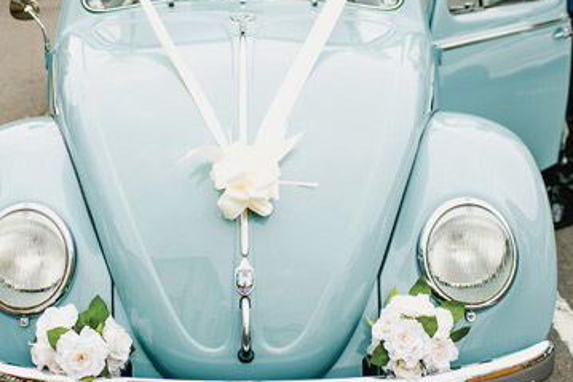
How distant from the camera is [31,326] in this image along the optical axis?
97.3 inches

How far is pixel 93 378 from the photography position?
2344mm

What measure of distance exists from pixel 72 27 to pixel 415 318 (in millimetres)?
2007

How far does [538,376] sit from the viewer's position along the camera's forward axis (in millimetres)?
2559

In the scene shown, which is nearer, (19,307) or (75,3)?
(19,307)

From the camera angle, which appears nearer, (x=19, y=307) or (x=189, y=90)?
(x=19, y=307)

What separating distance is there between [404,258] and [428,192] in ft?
0.78

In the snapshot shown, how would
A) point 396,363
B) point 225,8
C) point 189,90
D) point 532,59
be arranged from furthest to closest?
point 532,59 → point 225,8 → point 189,90 → point 396,363

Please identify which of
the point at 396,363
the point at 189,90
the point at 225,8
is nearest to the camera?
the point at 396,363

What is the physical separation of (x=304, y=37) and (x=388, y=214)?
3.07 ft

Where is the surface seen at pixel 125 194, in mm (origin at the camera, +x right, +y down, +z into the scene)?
(-488, 10, 2629)

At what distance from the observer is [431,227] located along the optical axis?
2.59 m

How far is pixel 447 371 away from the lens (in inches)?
96.8

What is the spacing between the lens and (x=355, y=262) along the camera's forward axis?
2549mm

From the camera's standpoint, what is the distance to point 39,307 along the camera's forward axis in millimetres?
2455

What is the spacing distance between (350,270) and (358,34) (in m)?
1.22

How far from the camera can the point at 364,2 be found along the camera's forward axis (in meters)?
3.77

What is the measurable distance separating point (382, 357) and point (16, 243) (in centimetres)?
108

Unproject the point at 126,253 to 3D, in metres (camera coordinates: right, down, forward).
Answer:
(-0.46, 0.18, 2.53)

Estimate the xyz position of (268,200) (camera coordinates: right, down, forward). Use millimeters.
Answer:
(-53, 28, 2598)

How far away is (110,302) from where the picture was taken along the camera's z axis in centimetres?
250

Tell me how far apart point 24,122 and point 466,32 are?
208 cm

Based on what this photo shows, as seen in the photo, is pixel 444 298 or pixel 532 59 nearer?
pixel 444 298
